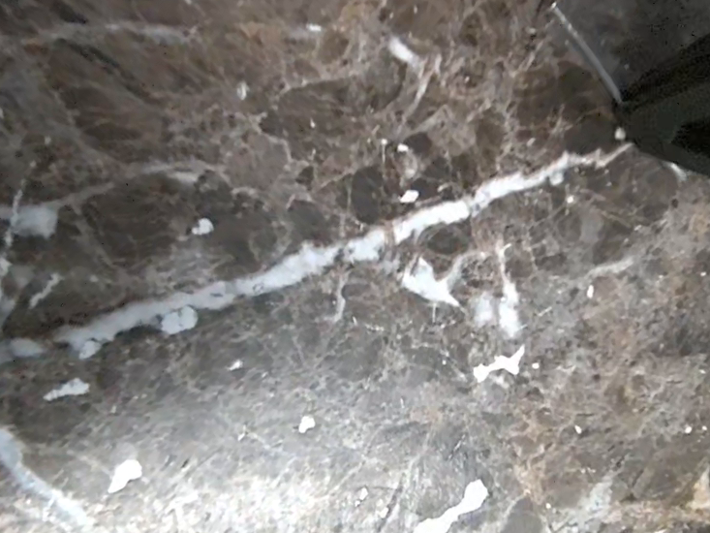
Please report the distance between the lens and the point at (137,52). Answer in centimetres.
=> 14.5 centimetres
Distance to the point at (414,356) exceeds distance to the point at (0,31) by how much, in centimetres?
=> 4.5 centimetres
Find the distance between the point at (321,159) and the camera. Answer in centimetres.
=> 16.4 centimetres
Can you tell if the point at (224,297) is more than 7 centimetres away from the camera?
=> yes
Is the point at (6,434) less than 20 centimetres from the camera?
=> yes
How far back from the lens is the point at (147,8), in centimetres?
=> 14.6 centimetres
